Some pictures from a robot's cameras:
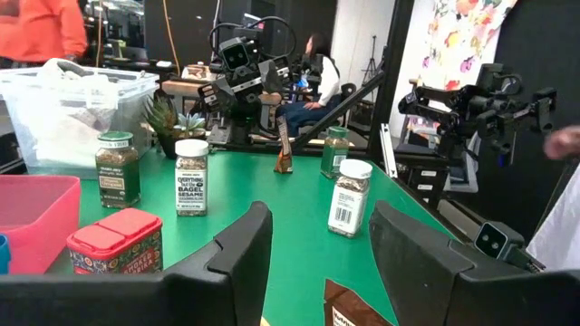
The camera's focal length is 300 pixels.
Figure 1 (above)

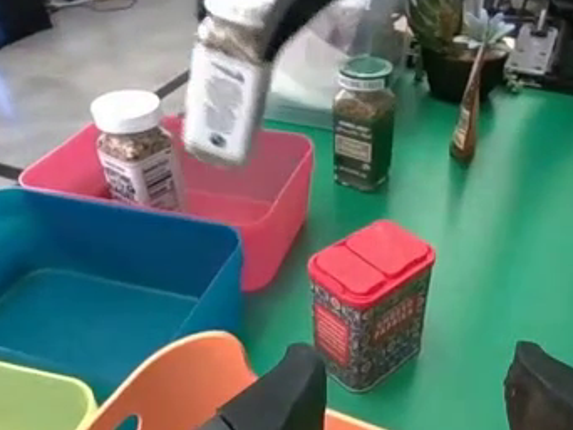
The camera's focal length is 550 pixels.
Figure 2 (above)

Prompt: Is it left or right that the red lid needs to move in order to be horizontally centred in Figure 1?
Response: right

